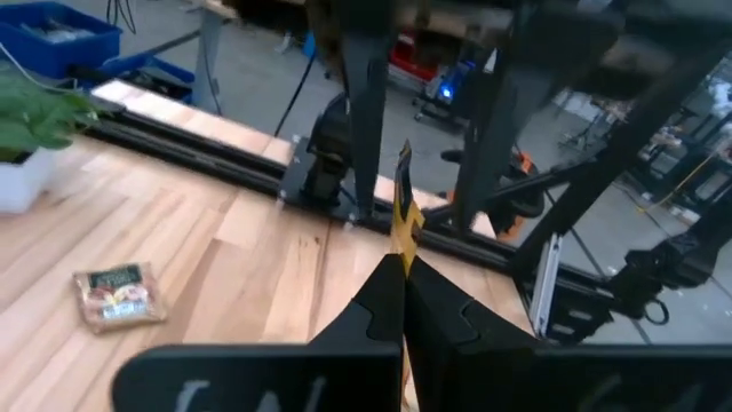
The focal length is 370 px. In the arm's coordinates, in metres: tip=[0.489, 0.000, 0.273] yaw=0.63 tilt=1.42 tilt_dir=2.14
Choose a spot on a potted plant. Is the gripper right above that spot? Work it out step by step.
Potted plant: pixel (44, 113)
Spot straight below the gripper: (403, 274)
Offset right in the image: about -0.281 m
Offset up in the image: about 0.247 m
Image right, in the arm's axes = (cos(yaw), sin(yaw)) = (cos(0.63), sin(0.63)) = (0.808, 0.589)
Image up, in the arm's axes = (-sin(yaw), cos(yaw)) = (-0.589, 0.808)
Move = offset right * image right + offset up * image up = -0.281 * (0.808, 0.589) + 0.247 * (-0.589, 0.808) = (-0.373, 0.034) m
Goal = tip + move = (0.489, 0.000) + (-0.373, 0.034) = (0.116, 0.034) m
Distance to move = sqrt((-0.373)^2 + 0.034^2) = 0.375 m
Lined up (within 0.02 m)? 0.375 >= 0.02, so no
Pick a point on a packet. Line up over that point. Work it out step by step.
Packet: pixel (118, 293)
Spot straight below the gripper: (403, 274)
Offset right in the image: about -0.169 m
Offset up in the image: about 0.178 m (measured in the arm's xy plane; from this camera angle, the point appears below the landing spot)
Image right, in the arm's axes = (cos(yaw), sin(yaw)) = (cos(0.63), sin(0.63)) = (0.808, 0.589)
Image up, in the arm's axes = (-sin(yaw), cos(yaw)) = (-0.589, 0.808)
Move = offset right * image right + offset up * image up = -0.169 * (0.808, 0.589) + 0.178 * (-0.589, 0.808) = (-0.241, 0.044) m
Goal = tip + move = (0.489, 0.000) + (-0.241, 0.044) = (0.248, 0.044) m
Distance to move = sqrt((-0.241)^2 + 0.044^2) = 0.245 m
Already lined up (within 0.02 m)? 0.245 >= 0.02, so no
